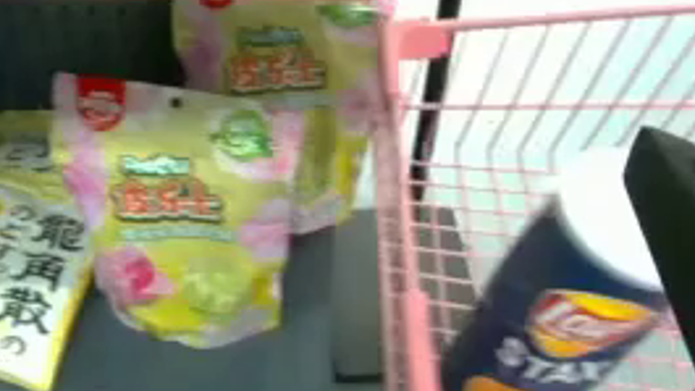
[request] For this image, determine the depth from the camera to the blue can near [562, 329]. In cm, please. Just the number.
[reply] 38.3
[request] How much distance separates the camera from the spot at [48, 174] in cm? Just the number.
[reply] 71.2
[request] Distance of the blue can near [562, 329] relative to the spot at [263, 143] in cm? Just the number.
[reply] 23.3
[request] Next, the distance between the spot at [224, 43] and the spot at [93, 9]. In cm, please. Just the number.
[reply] 12.6
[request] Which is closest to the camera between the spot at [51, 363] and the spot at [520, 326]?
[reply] spot at [520, 326]
